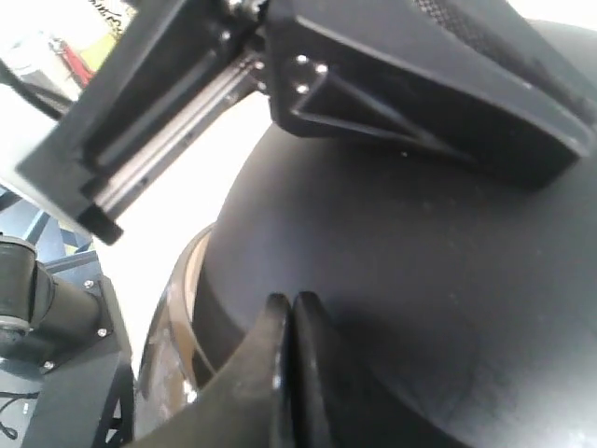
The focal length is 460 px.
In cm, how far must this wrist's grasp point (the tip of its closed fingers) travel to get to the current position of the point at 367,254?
2.7

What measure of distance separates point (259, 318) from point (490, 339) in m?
0.051

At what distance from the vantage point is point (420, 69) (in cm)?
9.2

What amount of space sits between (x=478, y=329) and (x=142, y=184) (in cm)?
8.5

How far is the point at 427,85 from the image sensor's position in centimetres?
9.4

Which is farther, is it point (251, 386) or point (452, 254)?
point (452, 254)

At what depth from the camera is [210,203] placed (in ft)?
2.028

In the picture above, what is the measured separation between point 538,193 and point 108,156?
0.100 meters

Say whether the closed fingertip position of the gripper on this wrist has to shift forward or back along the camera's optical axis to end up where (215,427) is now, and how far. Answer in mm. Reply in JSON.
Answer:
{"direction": "back", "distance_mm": 58}

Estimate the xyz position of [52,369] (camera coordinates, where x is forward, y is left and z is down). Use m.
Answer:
(0.522, 0.275, 0.185)

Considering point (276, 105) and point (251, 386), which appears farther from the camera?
point (276, 105)

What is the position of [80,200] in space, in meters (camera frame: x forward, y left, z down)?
(0.102, 0.048, -0.001)

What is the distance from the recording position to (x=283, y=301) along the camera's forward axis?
0.111 meters

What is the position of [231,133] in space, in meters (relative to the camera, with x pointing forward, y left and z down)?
(0.676, 0.096, -0.104)

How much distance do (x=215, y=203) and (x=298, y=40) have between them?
528mm

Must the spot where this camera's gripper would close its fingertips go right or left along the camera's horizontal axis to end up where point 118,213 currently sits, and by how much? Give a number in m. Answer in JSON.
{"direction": "left", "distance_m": 0.041}

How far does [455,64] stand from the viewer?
0.302 feet

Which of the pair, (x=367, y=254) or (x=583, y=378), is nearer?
(x=583, y=378)

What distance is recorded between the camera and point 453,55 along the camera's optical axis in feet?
0.302

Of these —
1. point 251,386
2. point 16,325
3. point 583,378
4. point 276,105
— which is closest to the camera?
point 251,386

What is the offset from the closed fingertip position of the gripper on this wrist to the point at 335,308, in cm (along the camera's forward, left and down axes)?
(0.2, -1.1, -0.4)

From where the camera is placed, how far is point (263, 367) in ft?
0.267

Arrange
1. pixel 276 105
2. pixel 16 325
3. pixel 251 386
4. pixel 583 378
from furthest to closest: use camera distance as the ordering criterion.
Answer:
pixel 16 325 → pixel 276 105 → pixel 583 378 → pixel 251 386

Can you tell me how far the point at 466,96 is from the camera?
9.3cm

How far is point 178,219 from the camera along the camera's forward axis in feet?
2.024

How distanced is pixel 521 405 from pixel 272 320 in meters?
0.055

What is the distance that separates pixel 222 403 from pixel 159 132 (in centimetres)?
6.7
